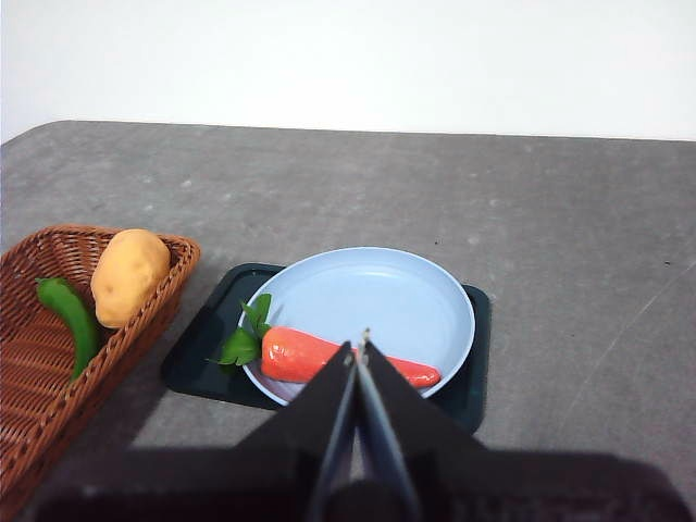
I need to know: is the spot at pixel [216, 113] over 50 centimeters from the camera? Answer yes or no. yes
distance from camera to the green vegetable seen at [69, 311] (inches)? It's 17.0 inches away.
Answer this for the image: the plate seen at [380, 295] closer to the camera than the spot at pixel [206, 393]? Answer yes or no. no
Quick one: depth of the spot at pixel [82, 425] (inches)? Depth: 14.5 inches.
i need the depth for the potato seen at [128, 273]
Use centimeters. Its depth is about 41.7 centimeters.
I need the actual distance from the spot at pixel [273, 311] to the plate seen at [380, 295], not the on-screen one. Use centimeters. That's roughly 10.0 centimeters.
